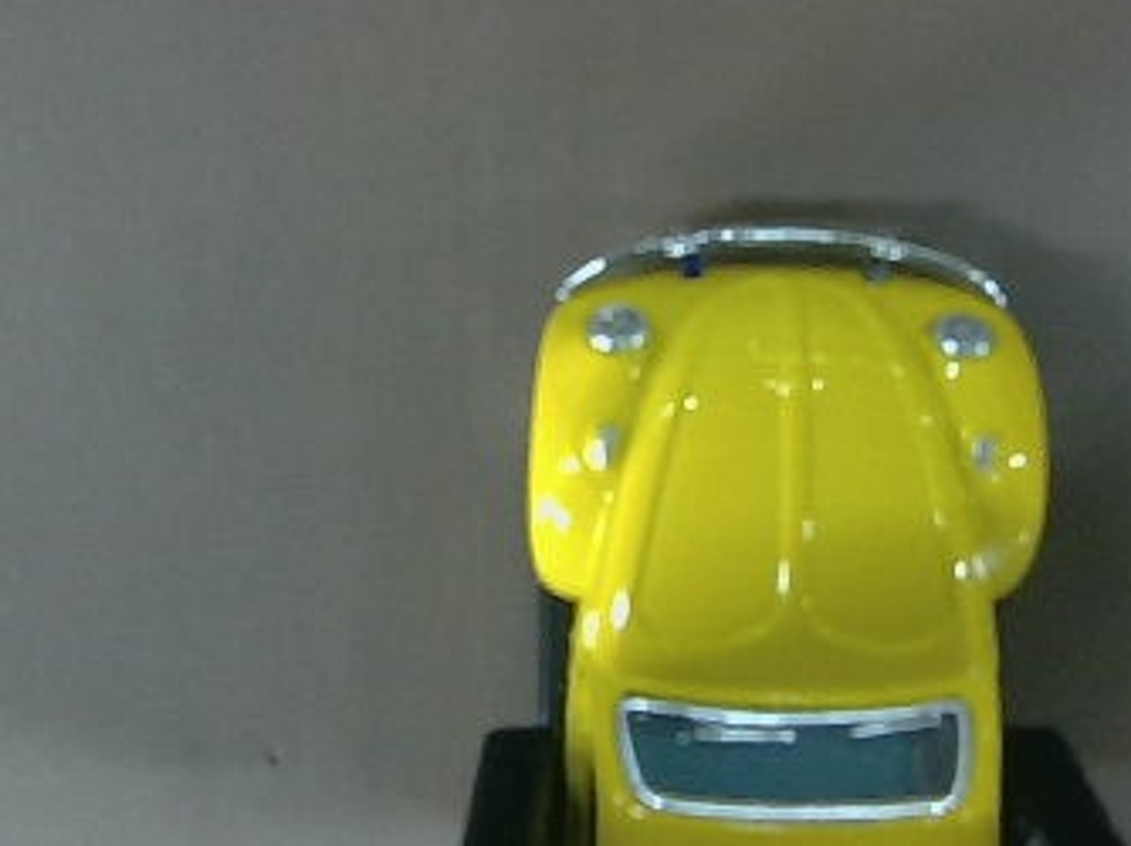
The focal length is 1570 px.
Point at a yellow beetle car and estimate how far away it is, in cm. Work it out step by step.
Location: (787, 455)
Opposite edges: (570, 646), (997, 646)
Span in pixels = 997 - 570 = 427 px
Actual span ~ 3.8 cm
Depth = focal length * actual span / span in pixels = 1570 * 3.8 / 427 = 14.0 cm
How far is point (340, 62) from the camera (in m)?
0.16
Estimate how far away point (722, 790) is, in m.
0.14
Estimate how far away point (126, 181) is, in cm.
16.2
